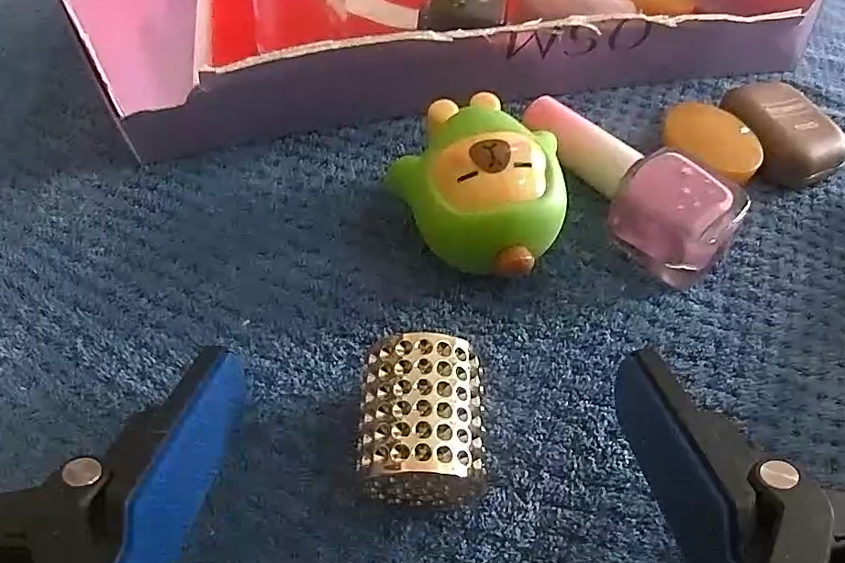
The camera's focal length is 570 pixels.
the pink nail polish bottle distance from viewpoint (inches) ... 5.7
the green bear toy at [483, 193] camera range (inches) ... 5.2
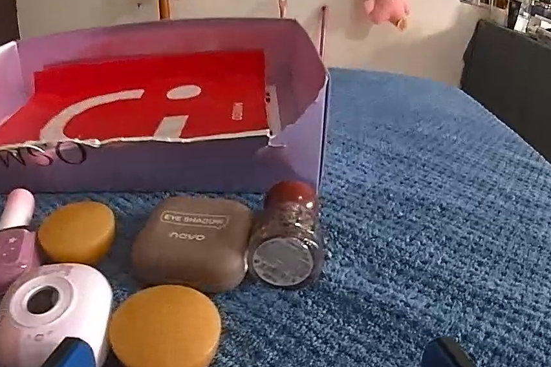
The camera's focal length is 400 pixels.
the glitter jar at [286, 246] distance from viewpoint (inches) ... 6.0
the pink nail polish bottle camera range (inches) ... 5.8
